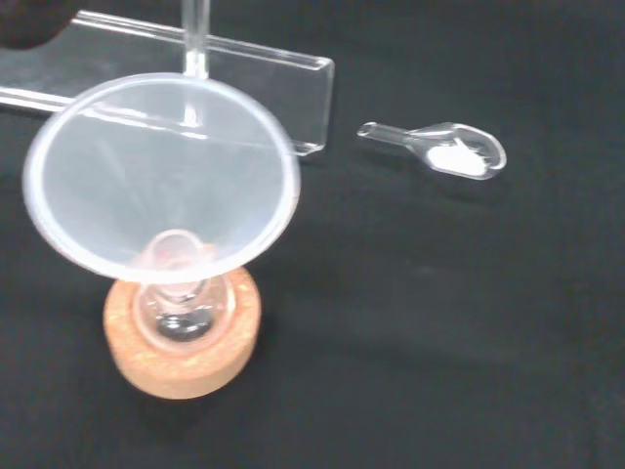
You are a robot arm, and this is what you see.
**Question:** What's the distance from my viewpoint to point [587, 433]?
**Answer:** About 367 mm

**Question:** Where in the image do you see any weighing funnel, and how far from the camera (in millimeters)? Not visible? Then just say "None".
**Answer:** [439, 149], 472 mm

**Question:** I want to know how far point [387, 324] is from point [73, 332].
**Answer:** About 192 mm

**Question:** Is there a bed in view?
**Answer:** No

